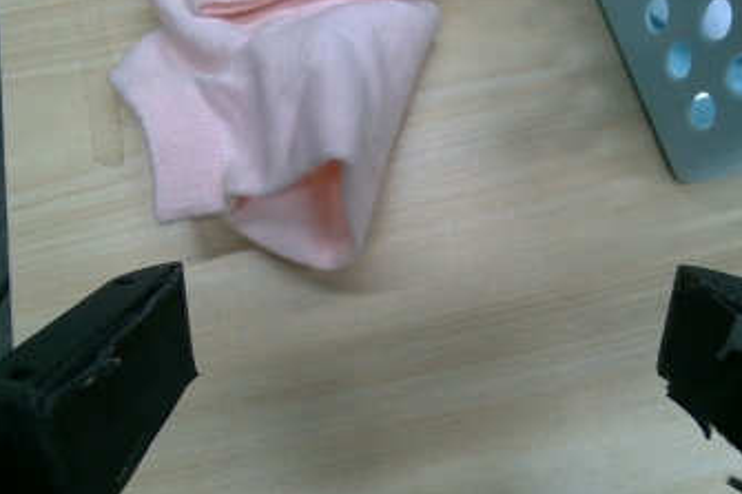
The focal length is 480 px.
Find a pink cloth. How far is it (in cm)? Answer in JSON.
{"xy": [269, 94], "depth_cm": 11.9}
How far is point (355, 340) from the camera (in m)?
0.13
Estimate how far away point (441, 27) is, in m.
0.16
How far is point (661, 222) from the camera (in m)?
0.14
